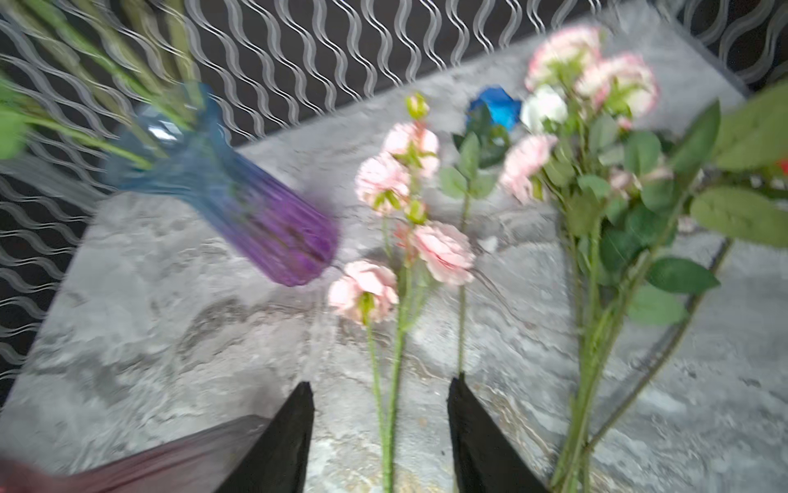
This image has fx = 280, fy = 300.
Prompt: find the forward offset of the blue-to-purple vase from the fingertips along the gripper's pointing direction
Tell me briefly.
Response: About 216 millimetres.

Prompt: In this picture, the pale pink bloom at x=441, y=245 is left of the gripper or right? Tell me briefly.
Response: Hmm, right.

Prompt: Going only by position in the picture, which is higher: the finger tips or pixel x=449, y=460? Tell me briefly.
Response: The finger tips are higher in the picture.

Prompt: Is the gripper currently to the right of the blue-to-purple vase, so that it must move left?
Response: yes

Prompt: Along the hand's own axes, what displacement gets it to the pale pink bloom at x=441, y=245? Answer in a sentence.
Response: Shift 59 millimetres to the right, 43 millimetres down and 192 millimetres forward.

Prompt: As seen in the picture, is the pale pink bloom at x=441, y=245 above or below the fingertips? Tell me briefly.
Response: In the picture, the pale pink bloom at x=441, y=245 is above the fingertips.

